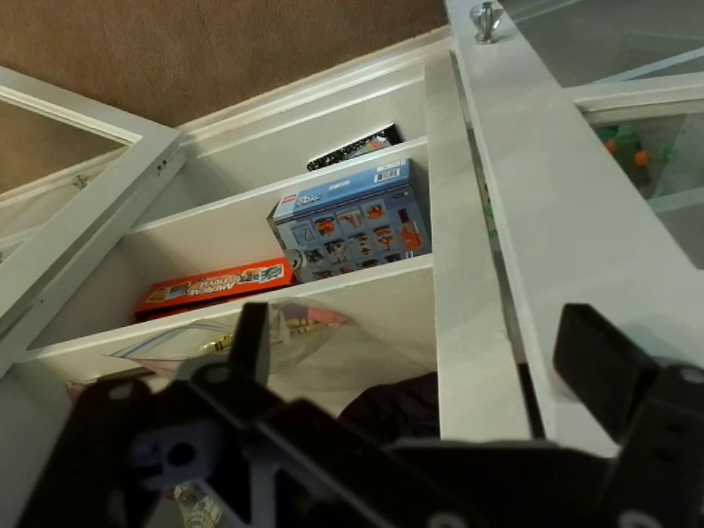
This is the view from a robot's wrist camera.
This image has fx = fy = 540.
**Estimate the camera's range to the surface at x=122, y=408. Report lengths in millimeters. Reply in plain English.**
In camera coordinates, the surface at x=122, y=408 has a depth of 99 millimeters.

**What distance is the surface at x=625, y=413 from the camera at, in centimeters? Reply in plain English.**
The surface at x=625, y=413 appears at a camera distance of 13.2 centimeters.

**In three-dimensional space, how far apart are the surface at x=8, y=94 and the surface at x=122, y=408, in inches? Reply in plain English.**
The distance separating the surface at x=8, y=94 and the surface at x=122, y=408 is roughly 43.9 inches.

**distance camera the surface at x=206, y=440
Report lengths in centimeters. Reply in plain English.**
The surface at x=206, y=440 appears at a camera distance of 11.3 centimeters.

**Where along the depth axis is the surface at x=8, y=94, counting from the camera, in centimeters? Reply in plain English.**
Along the camera's viewing axis, the surface at x=8, y=94 is 96.9 centimeters out.

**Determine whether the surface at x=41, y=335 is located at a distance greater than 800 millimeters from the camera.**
No

